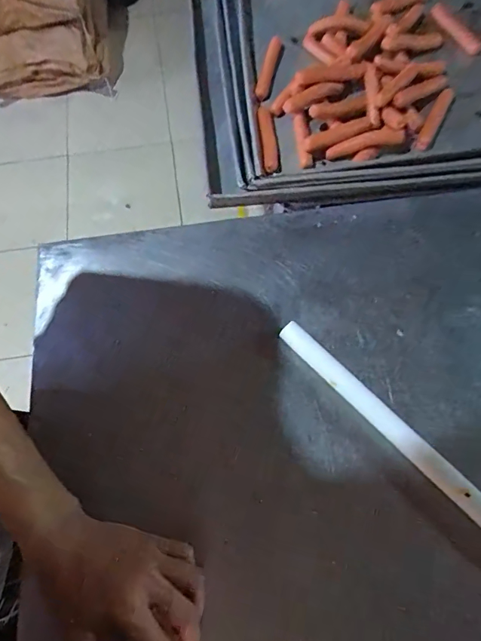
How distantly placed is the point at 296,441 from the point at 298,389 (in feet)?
0.164

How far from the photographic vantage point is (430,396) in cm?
42.8

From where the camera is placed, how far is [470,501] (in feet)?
1.231

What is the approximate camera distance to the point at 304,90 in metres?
0.544

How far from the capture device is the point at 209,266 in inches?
19.25

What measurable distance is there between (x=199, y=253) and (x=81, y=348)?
6.48 inches

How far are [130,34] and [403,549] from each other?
7.715 feet

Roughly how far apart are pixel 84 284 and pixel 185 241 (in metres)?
0.123

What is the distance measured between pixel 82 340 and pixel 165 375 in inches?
3.88

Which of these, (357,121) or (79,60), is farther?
(79,60)

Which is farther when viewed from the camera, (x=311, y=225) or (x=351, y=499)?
(x=311, y=225)

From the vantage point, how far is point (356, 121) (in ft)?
1.732

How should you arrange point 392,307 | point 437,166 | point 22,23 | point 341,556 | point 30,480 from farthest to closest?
point 22,23 → point 437,166 → point 392,307 → point 341,556 → point 30,480

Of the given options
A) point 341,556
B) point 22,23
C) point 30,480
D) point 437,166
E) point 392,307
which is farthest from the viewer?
point 22,23

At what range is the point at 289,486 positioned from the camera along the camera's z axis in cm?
42.1

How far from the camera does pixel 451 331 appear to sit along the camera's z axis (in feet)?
1.499

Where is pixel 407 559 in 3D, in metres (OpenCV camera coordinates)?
(0.148, 0.212, 0.388)

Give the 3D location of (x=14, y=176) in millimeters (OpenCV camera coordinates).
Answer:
(-862, -549, 1668)

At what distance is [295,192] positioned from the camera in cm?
52.0

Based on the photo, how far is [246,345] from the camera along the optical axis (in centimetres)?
45.2

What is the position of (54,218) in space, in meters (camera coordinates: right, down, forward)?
(-0.686, -0.377, 1.611)

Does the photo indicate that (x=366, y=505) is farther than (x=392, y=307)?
No

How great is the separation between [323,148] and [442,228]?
17.2 cm
